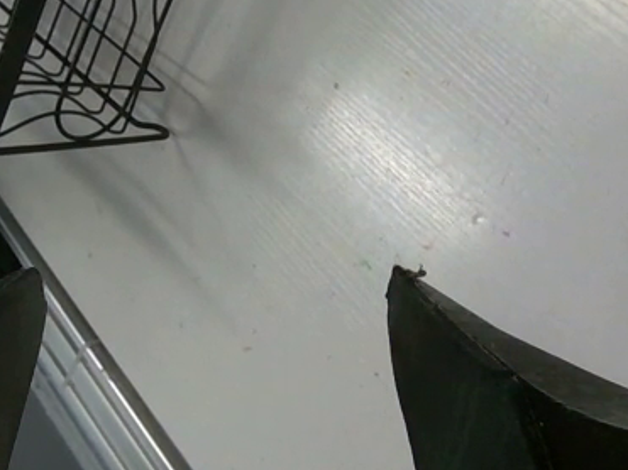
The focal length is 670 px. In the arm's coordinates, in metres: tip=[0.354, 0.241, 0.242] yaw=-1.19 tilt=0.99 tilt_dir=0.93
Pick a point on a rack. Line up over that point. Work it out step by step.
Rack: pixel (51, 32)
Spot straight below the gripper: (515, 211)
Gap right in the picture ≈ -0.351 m
Gap up in the picture ≈ 0.120 m
Picture right, in the arm's axes = (cos(yaw), sin(yaw)) = (cos(-1.19), sin(-1.19)) = (0.372, -0.928)
Picture up, in the arm's axes = (-sin(yaw), cos(yaw)) = (0.928, 0.372)
Move = gap right × picture right + gap up × picture up = -0.351 × (0.372, -0.928) + 0.120 × (0.928, 0.372) = (-0.019, 0.370) m
Goal = tip + move = (0.354, 0.241) + (-0.019, 0.370) = (0.335, 0.611) m
Distance to move = √((-0.019)² + 0.370²) = 0.370 m
Lined up already (within 0.02 m)? 0.370 ≥ 0.02, so no
